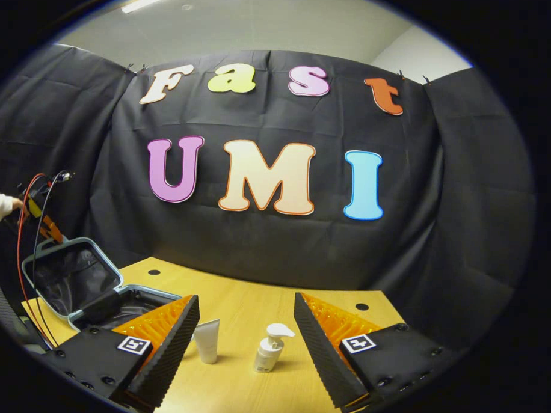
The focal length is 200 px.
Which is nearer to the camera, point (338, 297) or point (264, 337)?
point (264, 337)

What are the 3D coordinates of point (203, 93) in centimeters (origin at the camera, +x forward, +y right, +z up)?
(79.2, -35.0, 68.3)

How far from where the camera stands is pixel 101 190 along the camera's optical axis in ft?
2.50

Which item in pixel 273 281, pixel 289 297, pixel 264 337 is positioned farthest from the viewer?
pixel 273 281

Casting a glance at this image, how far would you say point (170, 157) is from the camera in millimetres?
743

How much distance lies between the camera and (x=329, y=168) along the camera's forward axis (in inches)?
29.77

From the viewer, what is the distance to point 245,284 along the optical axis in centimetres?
72.1

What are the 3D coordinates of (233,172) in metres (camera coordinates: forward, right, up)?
(0.748, -0.168, 0.155)

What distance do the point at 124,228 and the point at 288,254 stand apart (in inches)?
32.73

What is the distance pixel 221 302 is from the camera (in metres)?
0.57

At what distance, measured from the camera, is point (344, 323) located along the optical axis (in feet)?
0.30

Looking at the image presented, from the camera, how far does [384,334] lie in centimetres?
6.4

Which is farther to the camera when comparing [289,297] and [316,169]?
[316,169]

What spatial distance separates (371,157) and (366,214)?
278 millimetres

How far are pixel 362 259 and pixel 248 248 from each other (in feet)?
1.57

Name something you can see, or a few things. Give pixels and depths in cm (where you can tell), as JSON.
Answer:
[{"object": "white tube", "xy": [206, 341], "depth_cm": 25.7}, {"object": "wooden table", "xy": [237, 303], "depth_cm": 57.6}, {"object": "smaller white pump bottle", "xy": [272, 348], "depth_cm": 25.4}, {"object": "pale blue suitcase", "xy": [104, 291]}]

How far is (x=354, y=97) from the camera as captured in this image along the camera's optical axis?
76.1 centimetres

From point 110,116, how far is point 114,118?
0.05 meters
